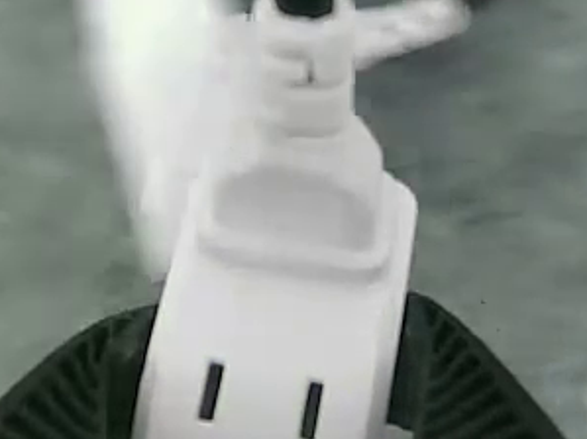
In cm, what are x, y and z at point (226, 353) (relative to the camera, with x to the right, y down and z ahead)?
(-0.8, 1.6, 10.9)

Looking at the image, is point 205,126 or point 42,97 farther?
point 42,97

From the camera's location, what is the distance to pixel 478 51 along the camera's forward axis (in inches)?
6.46

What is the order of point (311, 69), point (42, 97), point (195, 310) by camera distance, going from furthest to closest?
1. point (42, 97)
2. point (195, 310)
3. point (311, 69)

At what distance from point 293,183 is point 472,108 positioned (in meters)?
0.075

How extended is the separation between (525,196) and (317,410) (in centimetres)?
8.1

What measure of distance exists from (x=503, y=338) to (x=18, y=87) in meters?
0.104

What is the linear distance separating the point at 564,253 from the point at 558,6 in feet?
0.157

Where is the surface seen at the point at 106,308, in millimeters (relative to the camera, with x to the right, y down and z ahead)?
(-36, 17, 172)

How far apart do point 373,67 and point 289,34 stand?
0.079 meters

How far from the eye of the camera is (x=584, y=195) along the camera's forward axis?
171 mm

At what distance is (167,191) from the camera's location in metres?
0.130

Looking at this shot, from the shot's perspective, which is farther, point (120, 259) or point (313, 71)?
point (120, 259)

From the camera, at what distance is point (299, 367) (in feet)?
0.355

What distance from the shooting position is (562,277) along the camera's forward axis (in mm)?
174

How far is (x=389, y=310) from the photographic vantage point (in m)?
0.111

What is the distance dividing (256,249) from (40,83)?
2.88 inches

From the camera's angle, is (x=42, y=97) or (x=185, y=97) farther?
(x=42, y=97)

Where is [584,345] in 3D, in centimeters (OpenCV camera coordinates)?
(5.8, 2.5, 17.7)

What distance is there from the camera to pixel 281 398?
108 millimetres

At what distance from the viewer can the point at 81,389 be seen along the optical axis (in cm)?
10.1

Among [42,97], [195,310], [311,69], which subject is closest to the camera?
[311,69]

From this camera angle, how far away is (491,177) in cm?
17.0
